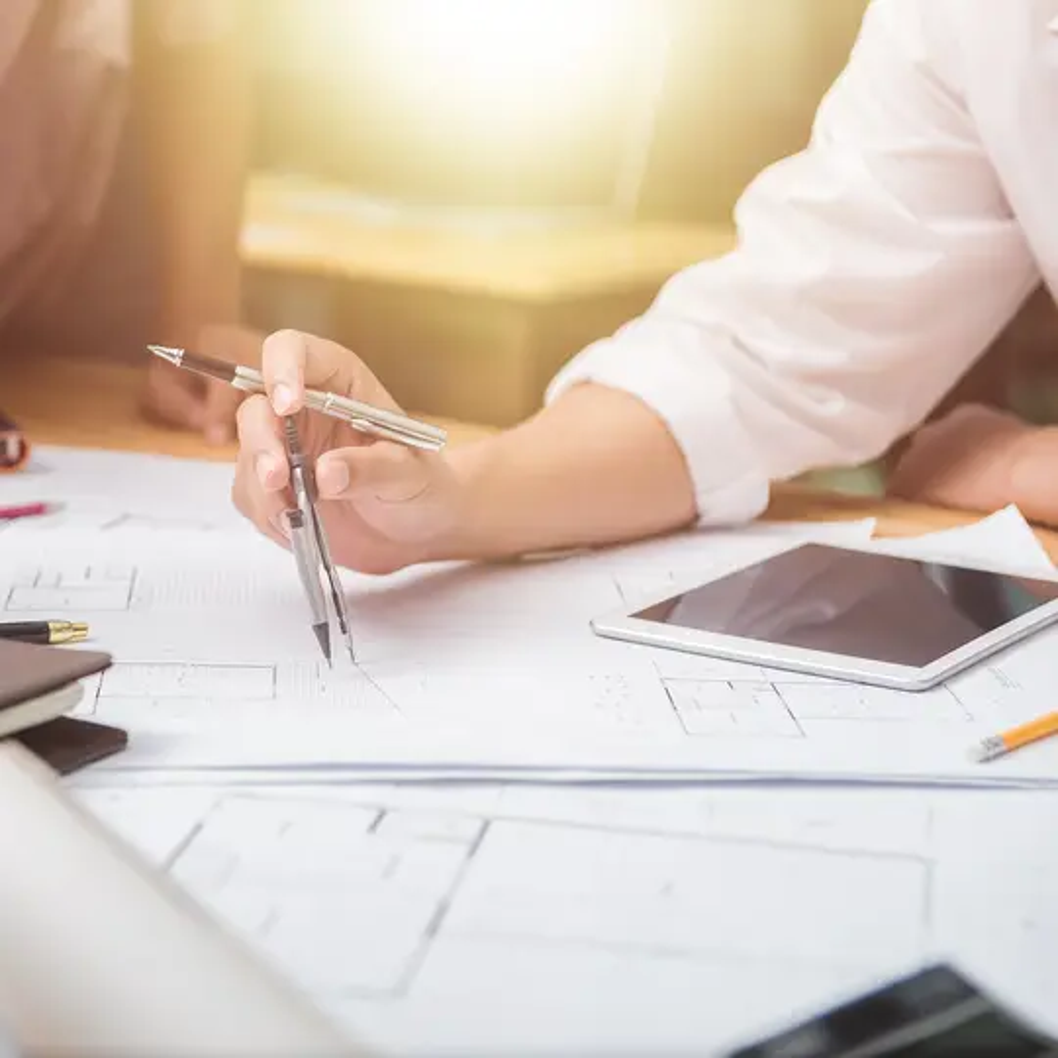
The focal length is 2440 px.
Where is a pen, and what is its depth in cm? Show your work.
Pixel: (316, 400)
Opposite edges: (151, 349), (445, 439)
Apparent size = √((445 - 151)² + (439 - 349)²) = 307 px
Physical size ≈ 13.5 cm
Depth = focal length · physical size / apparent size = 2440 · 13.5 / 307 = 107.3 cm
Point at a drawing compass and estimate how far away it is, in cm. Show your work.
Pixel: (314, 549)
Opposite edges: (287, 420), (330, 663)
Apparent size = √((330 - 287)² + (663 - 420)²) = 247 px
Physical size ≈ 10.5 cm
Depth = focal length · physical size / apparent size = 2440 · 10.5 / 247 = 103.7 cm
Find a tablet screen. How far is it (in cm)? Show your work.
Pixel: (857, 604)
Opposite edges: (633, 616), (1049, 600)
Apparent size = √((1049 - 633)² + (616 - 600)²) = 416 px
Physical size ≈ 18.5 cm
Depth = focal length · physical size / apparent size = 2440 · 18.5 / 416 = 108.5 cm
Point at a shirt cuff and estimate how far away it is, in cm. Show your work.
Pixel: (682, 412)
Opposite edges: (616, 336), (765, 508)
Apparent size = √((765 - 616)² + (508 - 336)²) = 228 px
Physical size ≈ 12.2 cm
Depth = focal length · physical size / apparent size = 2440 · 12.2 / 228 = 130.6 cm
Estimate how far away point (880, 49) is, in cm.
136.0
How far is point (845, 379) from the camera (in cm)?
135.8
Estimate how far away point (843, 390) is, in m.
1.363
